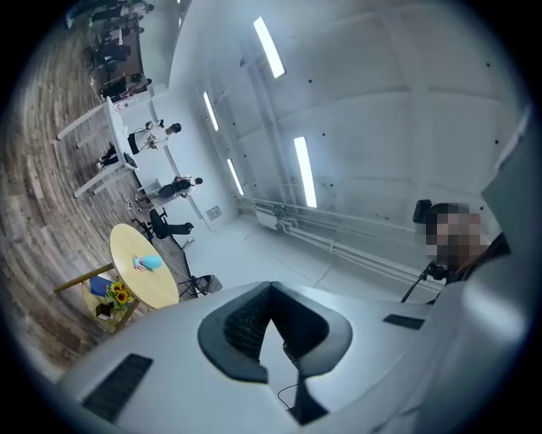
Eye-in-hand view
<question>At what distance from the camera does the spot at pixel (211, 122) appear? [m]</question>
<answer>4.354 m</answer>
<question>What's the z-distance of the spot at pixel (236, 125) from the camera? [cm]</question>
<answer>395.8 cm</answer>
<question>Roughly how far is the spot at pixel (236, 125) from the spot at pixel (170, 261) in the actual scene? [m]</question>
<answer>4.971 m</answer>
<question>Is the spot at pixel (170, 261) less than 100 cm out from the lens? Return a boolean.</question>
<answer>False</answer>
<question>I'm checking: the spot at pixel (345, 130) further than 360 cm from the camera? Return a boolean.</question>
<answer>False</answer>
